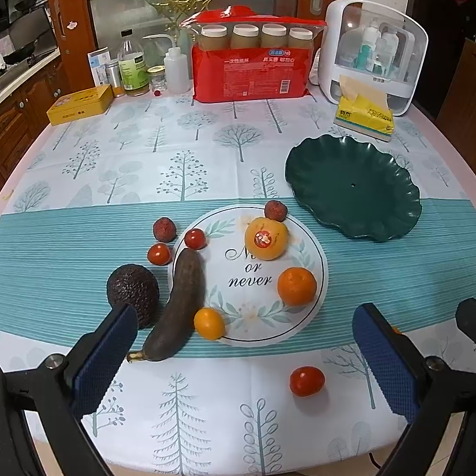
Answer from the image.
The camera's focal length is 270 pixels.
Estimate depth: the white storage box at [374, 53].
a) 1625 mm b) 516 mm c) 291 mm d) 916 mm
b) 516 mm
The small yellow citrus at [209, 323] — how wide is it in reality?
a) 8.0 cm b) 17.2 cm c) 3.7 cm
c) 3.7 cm
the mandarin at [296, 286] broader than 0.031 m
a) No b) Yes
b) Yes
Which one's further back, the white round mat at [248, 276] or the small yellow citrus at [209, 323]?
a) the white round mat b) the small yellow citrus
a) the white round mat
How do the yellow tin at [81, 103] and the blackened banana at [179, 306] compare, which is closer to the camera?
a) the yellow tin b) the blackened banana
b) the blackened banana
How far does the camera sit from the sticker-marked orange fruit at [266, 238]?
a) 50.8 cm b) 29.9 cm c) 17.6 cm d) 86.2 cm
b) 29.9 cm
